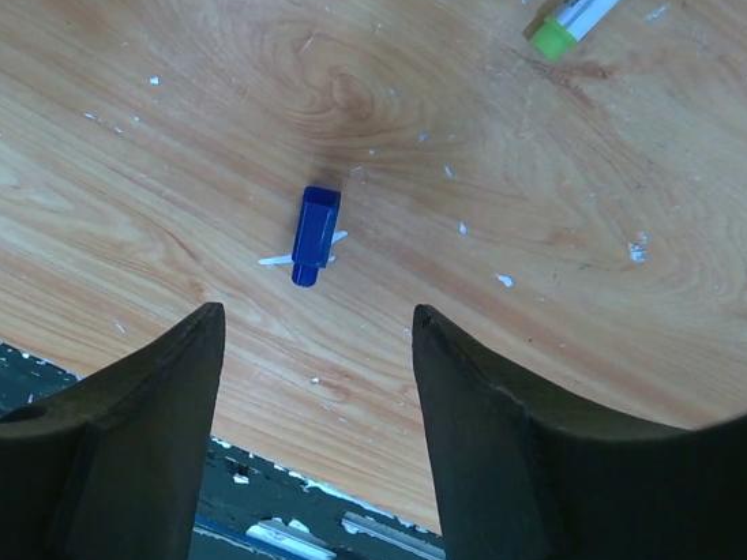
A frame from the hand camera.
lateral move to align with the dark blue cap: 6 millimeters right.
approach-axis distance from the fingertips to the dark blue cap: 36 millimeters.
